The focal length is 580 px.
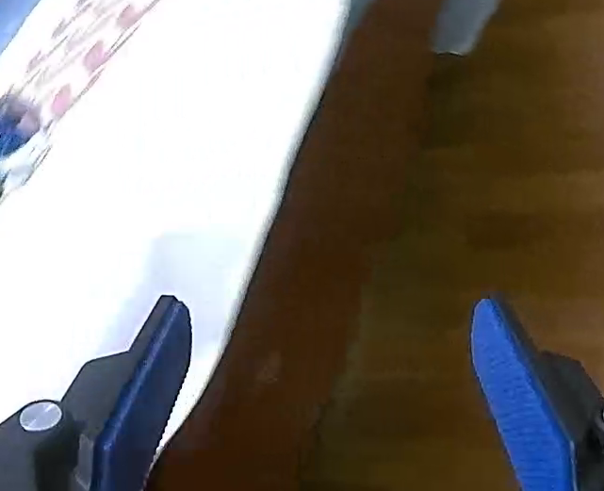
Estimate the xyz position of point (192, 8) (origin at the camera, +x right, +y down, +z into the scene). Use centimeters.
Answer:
(-8.6, -17.8, 40.9)

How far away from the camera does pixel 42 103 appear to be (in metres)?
0.582

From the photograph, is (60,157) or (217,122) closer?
(217,122)

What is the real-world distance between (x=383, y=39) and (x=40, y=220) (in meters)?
0.302

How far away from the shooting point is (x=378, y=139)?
1.532 ft

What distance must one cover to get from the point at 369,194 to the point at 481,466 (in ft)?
1.190

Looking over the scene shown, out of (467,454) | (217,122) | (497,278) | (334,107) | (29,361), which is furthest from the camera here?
(497,278)

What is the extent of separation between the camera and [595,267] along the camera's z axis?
645 mm

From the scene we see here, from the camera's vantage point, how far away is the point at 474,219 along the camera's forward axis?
0.781m

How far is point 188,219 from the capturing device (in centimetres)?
30.4

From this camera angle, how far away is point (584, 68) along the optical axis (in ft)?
2.608

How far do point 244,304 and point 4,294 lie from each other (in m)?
0.150

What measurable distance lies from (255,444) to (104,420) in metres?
0.291

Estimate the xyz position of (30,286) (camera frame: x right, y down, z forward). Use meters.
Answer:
(-0.157, 0.028, 0.310)

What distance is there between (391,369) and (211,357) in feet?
1.615

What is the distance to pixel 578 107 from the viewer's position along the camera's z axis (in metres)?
0.768

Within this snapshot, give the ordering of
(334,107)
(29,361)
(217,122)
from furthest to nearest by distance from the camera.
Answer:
(334,107), (217,122), (29,361)

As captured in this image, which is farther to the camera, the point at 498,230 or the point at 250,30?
the point at 498,230

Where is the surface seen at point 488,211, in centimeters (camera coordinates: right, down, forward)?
(25.8, -4.3, 77.4)

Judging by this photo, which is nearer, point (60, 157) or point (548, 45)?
point (60, 157)

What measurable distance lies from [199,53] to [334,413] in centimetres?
53.0

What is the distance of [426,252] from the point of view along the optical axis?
800mm

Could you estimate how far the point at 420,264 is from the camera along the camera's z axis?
0.794 metres
